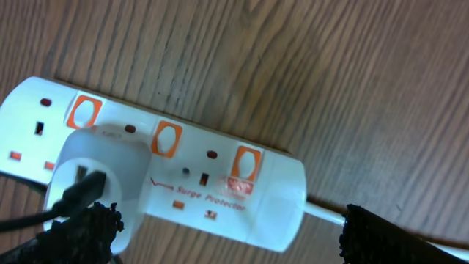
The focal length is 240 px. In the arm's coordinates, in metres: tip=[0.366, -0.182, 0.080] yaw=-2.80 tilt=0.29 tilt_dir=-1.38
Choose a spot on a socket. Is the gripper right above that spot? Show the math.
Socket: at (183, 176)
Going straight down, the gripper lands at: (228, 172)
Error right in the image ≈ -0.029 m
Error up in the image ≈ -0.004 m
Image right, in the arm's axes = (cos(yaw), sin(yaw)) = (cos(-2.80), sin(-2.80)) = (-0.942, -0.335)
Image up, in the arm's axes = (-sin(yaw), cos(yaw)) = (0.335, -0.942)
Move = error right × image right + error up × image up = -0.029 × (-0.942, -0.335) + (-0.004) × (0.335, -0.942) = (0.026, 0.013) m
Goal = tip + move = (0.366, -0.182) + (0.026, 0.013) = (0.392, -0.169) m
Distance to move = √(0.026² + 0.013²) = 0.029 m
Lined up (within 0.02 m)? 0.029 ≥ 0.02, so no
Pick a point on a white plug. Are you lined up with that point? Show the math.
White plug: at (95, 169)
Going straight down, the gripper lands at: (228, 172)
Error right in the image ≈ -0.067 m
Error up in the image ≈ 0.012 m
Image right, in the arm's axes = (cos(yaw), sin(yaw)) = (cos(-2.80), sin(-2.80)) = (-0.942, -0.335)
Image up, in the arm's axes = (-sin(yaw), cos(yaw)) = (0.335, -0.942)
Move = error right × image right + error up × image up = -0.067 × (-0.942, -0.335) + 0.012 × (0.335, -0.942) = (0.067, 0.011) m
Goal = tip + move = (0.366, -0.182) + (0.067, 0.011) = (0.433, -0.171) m
Distance to move = √(0.067² + 0.011²) = 0.068 m
Lined up (within 0.02 m)? 0.068 ≥ 0.02, so no
